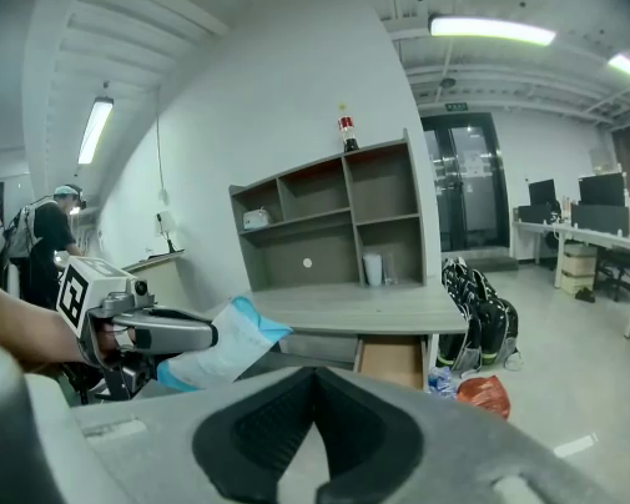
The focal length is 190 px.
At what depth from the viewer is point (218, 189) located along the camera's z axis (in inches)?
45.42

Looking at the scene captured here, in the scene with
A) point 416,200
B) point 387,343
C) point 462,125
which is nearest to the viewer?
point 387,343

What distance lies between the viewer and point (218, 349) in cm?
15.3

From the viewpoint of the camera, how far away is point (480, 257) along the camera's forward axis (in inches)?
104.22

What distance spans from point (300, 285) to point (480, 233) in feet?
11.250

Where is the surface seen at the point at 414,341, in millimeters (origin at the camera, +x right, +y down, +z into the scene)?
(318, 277, 515)

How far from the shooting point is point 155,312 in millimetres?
172

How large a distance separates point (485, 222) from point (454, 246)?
2.310 ft

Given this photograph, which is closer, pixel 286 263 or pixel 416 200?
pixel 416 200

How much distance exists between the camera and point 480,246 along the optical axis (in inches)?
106.05

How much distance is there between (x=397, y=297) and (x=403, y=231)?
319mm

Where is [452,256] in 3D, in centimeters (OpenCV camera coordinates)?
(236.2, 2.9, 284.0)

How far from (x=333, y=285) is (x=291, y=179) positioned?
557 mm

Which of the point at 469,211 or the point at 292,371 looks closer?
the point at 292,371

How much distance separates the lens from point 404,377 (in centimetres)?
42.9

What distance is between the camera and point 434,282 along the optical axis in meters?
0.687

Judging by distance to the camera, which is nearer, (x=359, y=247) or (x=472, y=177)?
(x=359, y=247)

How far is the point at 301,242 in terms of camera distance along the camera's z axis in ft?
3.290

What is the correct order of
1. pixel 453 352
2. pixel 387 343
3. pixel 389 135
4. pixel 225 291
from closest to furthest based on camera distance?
pixel 387 343 → pixel 389 135 → pixel 453 352 → pixel 225 291

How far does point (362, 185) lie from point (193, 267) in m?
1.426

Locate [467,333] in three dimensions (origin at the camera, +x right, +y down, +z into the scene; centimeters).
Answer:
(90.9, 46.3, 87.3)

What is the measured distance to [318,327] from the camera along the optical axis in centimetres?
52.1

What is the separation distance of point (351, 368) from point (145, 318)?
92.4 centimetres
